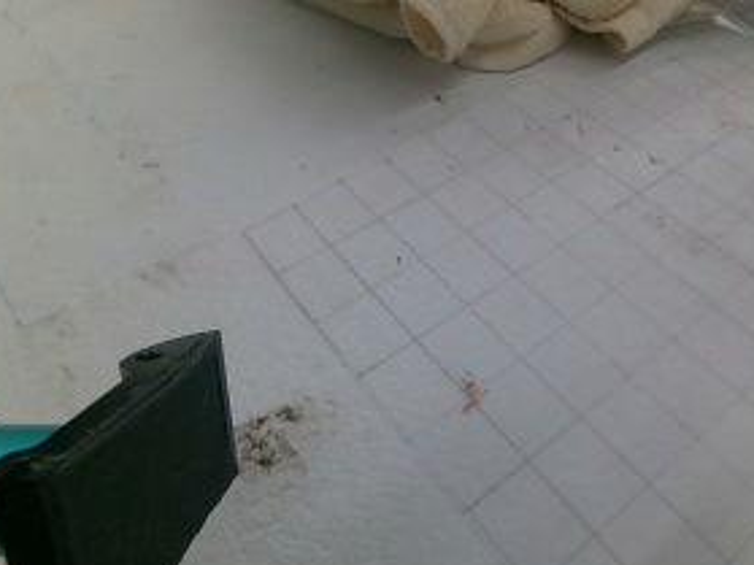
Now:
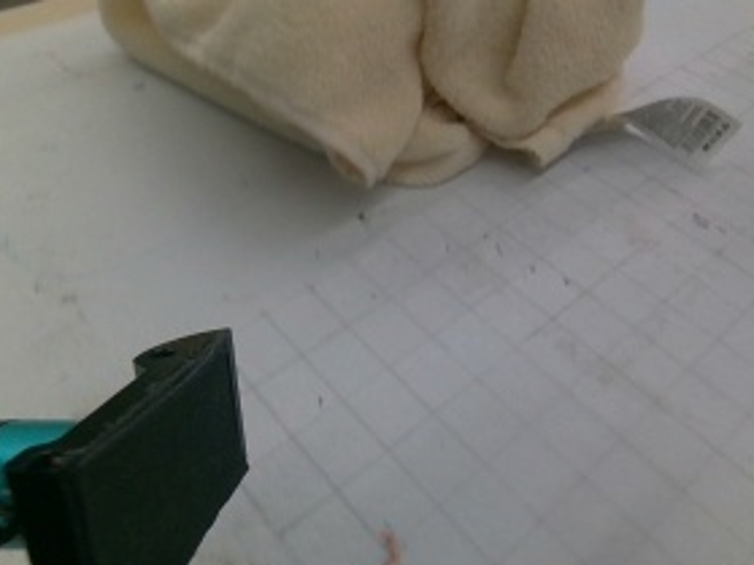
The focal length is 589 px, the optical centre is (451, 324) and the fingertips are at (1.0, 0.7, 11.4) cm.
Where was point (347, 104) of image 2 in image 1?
out of view
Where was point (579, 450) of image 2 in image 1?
[668, 314]
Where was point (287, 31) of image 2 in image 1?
out of view
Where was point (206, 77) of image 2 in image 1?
out of view
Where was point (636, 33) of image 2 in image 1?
out of view
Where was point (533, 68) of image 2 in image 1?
out of view
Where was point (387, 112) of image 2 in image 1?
out of view
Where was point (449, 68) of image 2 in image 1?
out of view
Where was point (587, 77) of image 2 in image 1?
out of view
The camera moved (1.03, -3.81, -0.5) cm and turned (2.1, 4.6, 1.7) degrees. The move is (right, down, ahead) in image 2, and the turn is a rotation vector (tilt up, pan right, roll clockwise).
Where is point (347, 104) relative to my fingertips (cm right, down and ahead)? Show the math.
Same point in image 1: out of view, so can't triangulate
Depth by eye ~ 22.3 cm
Right of the camera = (x - centre x) * depth / focal length = (347 - 451) * 22.3 / 589 = -3.9 cm
Down from the camera = (y - centre y) * depth / focal length = (104 - 324) * 22.3 / 589 = -8.3 cm
Offset = (right, down, depth) - fingertips = (-3.9, -8.3, 22.3) - (1.0, 0.7, 11.4) = (-4.9, -9.0, 10.9) cm
Between the fingers? no
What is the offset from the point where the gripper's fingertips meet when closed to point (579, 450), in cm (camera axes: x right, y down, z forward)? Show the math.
Same point in image 1: (668, 314)
Lens distortion: small
Without the rotation = (668, 314) rotated by (-2.1, -4.6, -1.7) degrees = (616, 330)
Parallax in y = 330 - 450 = -120 px
Pixels from centre = 330 - 324 = 6 px
Depth = (focal length * move down - pixels from centre * move ahead) / parallax = (589 * (-3.81) - 6 * (-0.5)) / (-120) = (-2244.09 - (-3)) / (-120) = -2241.09 / (-120) = 18.7 cm
Right of the camera = (x - centre x) * depth / focal length = (579 - 451) * 18.7 / 589 = 4.1 cm
Down from the camera = (y - centre y) * depth / focal length = (450 - 324) * 18.7 / 589 = 4.0 cm
Offset = (right, down, depth) - fingertips = (4.1, 4.0, 18.7) - (1.0, 0.7, 11.4) = (3.1, 3.3, 7.3) cm
Between the fingers? no
